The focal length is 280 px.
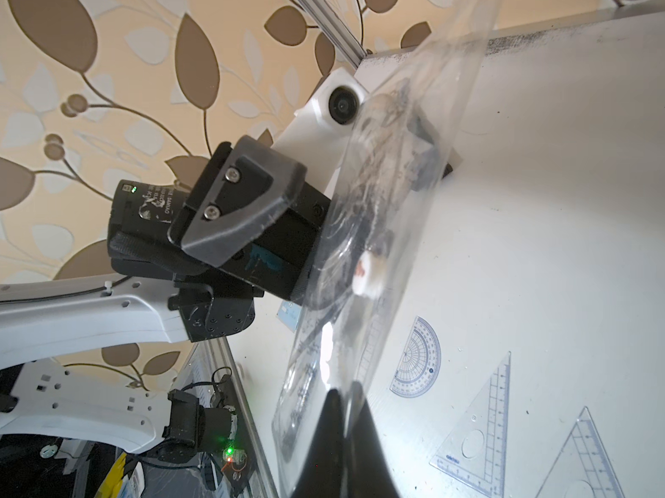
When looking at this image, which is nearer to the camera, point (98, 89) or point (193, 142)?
point (98, 89)

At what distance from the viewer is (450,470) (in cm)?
27.7

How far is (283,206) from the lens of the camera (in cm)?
13.0

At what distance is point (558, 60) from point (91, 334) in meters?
0.57

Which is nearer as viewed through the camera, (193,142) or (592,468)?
(592,468)

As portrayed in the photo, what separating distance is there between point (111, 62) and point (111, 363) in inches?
24.69

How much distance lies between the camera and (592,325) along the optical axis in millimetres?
236

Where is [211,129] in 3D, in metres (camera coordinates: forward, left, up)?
(0.631, 0.268, 0.247)

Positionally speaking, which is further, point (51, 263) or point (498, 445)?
point (51, 263)

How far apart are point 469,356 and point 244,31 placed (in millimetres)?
693

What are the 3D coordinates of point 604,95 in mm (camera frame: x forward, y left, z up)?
(282, -280, 148)

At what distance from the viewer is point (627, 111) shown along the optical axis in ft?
0.87

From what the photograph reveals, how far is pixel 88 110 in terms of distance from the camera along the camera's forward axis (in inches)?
20.64

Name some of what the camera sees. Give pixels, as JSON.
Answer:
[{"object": "clear ruler set pouch", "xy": [387, 204]}]

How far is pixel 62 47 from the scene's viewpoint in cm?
48.1

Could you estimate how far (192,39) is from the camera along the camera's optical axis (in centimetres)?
55.9

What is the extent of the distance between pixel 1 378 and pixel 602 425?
55.1 cm

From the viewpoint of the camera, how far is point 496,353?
0.28 meters
